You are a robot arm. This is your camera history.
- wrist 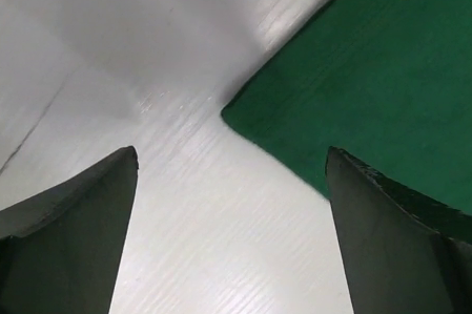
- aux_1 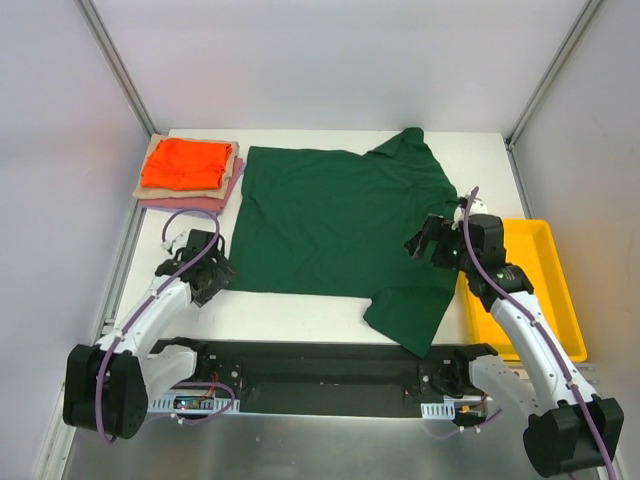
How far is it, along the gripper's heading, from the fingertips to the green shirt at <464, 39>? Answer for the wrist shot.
0.050 m
